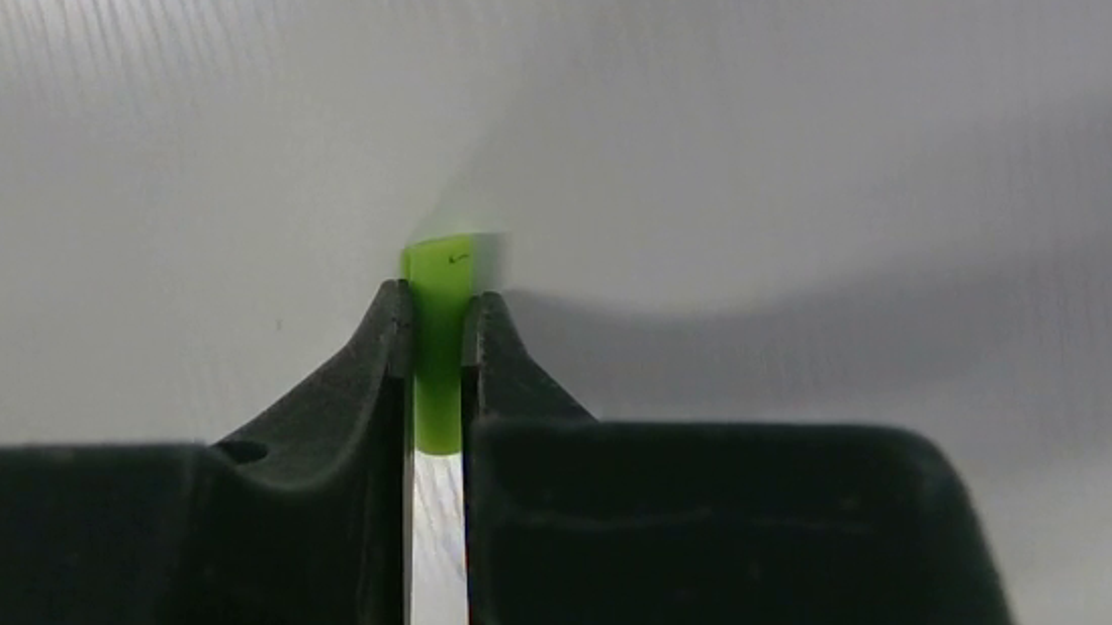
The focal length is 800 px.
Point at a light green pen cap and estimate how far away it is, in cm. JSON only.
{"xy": [435, 265], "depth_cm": 14.6}
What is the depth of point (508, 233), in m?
0.148
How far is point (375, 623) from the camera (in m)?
0.084
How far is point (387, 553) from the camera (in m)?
0.095
